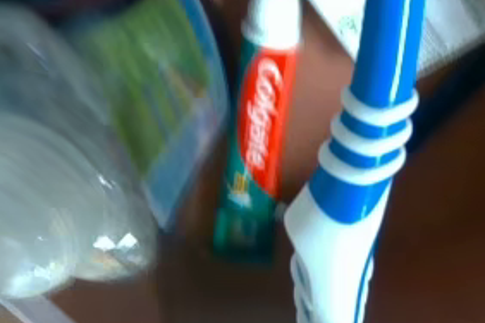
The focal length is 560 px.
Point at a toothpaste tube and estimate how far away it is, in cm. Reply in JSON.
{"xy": [272, 26], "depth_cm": 19.5}
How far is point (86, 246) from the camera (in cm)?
13.2
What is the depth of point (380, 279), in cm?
25.1
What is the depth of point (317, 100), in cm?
23.3
